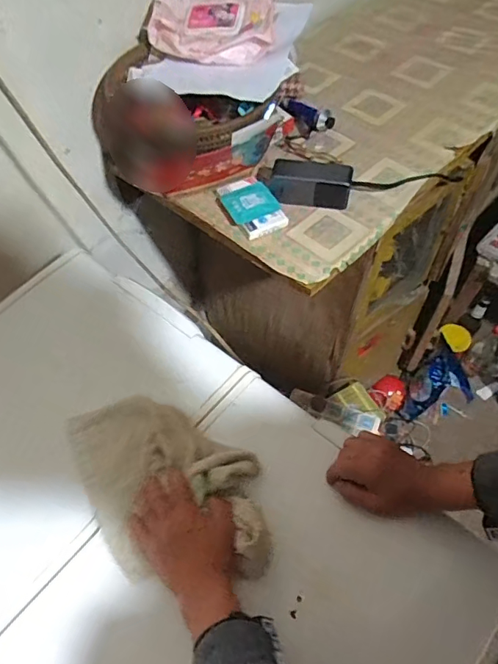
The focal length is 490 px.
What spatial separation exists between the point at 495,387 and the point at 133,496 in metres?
1.417

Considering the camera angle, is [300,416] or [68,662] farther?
[300,416]

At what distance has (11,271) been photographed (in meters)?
0.907

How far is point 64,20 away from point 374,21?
2.383 feet

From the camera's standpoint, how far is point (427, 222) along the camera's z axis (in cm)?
110.7

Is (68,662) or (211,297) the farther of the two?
(211,297)

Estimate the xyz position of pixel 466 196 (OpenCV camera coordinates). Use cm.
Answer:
(44.7, -27.5, 104.8)

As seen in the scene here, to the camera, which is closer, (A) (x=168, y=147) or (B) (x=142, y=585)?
(B) (x=142, y=585)

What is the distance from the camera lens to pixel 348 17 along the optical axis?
1.160 meters

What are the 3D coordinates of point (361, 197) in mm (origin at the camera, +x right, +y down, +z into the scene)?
(186, -222, 842)

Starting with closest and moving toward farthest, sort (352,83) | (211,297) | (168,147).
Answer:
(168,147)
(352,83)
(211,297)

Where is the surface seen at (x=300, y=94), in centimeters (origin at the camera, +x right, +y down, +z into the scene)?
(9.9, -46.1, 100.0)

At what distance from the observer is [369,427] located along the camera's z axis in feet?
3.917

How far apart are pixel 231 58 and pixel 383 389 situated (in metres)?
1.033

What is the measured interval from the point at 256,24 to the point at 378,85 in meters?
0.374

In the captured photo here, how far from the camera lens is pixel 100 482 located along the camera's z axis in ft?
1.976

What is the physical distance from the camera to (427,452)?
4.820ft

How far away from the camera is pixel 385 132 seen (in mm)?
943

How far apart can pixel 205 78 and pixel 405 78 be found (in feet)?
1.594

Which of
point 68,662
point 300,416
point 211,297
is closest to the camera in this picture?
point 68,662

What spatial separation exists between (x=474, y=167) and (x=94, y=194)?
739 millimetres

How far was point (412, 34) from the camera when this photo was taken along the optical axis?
1184mm

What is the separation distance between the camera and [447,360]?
1468 millimetres
